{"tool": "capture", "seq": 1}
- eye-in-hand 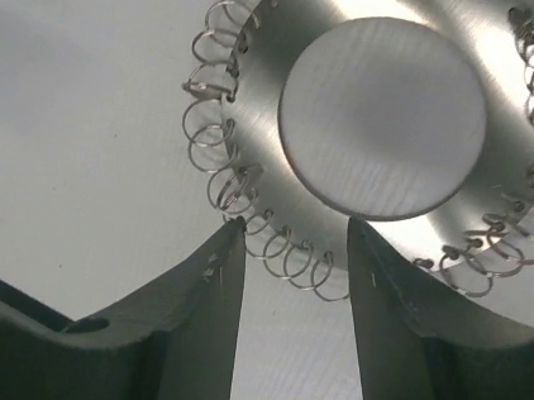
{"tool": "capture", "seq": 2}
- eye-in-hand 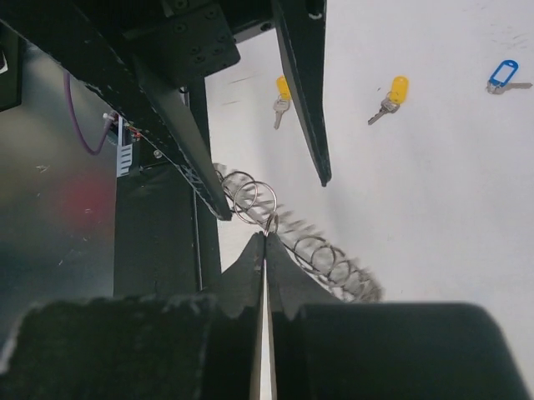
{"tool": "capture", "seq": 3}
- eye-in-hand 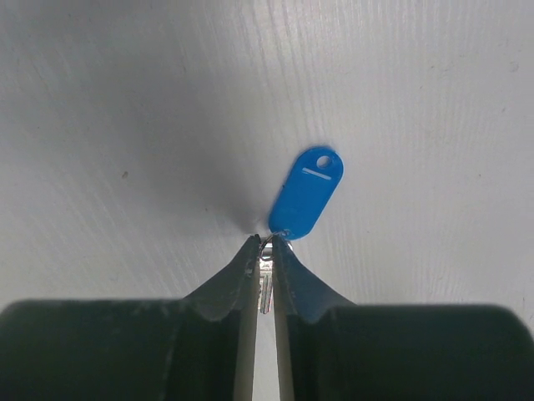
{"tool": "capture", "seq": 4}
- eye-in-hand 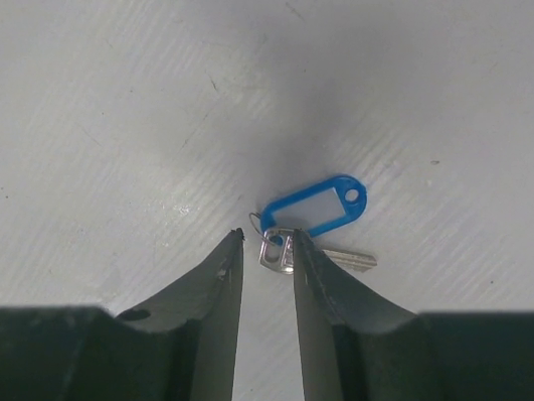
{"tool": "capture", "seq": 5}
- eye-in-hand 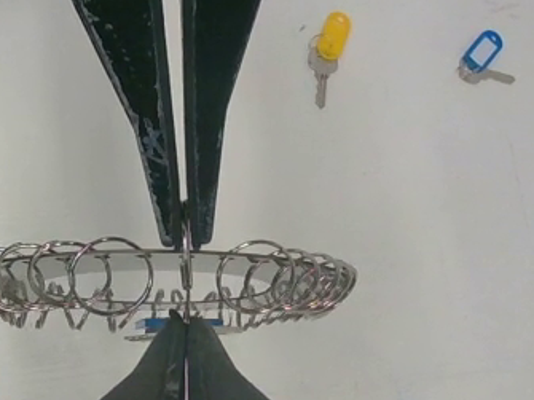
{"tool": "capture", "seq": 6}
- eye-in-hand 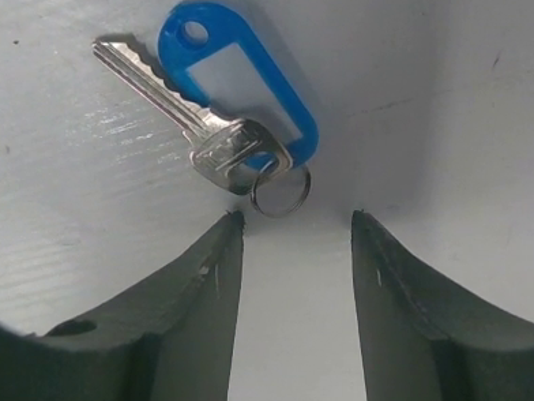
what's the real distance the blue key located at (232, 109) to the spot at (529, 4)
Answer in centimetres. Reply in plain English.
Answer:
The distance is about 7.2 centimetres.
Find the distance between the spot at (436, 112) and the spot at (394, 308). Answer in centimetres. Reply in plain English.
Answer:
About 6.4 centimetres, straight-line.
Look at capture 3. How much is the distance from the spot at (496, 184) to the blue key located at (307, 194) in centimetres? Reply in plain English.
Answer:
Just about 10.3 centimetres.
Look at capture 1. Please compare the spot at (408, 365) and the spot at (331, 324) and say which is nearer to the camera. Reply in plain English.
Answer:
It's the spot at (408, 365).
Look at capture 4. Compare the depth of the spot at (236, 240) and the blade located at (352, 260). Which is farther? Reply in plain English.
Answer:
Looks like the blade located at (352, 260).
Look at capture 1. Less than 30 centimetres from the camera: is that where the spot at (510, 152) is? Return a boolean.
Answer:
True
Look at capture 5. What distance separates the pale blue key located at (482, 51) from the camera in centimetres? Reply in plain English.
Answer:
I'd say 58.6 centimetres.
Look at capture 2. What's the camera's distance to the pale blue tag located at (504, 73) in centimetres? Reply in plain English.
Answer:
Its depth is about 44.6 centimetres.
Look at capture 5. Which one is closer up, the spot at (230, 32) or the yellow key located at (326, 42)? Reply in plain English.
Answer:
Pretty sure it's the spot at (230, 32).
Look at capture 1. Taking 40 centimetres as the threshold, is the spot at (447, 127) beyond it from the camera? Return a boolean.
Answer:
False
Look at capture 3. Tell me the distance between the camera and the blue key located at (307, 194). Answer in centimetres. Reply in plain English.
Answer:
I'd say 14.7 centimetres.
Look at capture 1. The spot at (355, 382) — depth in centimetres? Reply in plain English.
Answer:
Maybe 24.9 centimetres.
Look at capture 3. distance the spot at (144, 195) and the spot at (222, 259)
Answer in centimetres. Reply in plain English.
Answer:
Around 4.9 centimetres.
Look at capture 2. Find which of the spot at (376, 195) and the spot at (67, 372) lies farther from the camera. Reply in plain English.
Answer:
The spot at (376, 195) sits farther back.
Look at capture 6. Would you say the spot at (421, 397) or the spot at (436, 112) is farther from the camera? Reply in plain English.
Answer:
The spot at (436, 112) is further.
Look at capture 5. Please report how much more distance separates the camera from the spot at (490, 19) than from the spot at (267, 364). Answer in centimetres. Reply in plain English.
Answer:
14.9 centimetres.
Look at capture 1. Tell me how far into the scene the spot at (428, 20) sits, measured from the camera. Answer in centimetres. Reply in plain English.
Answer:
Depth: 18.2 centimetres.
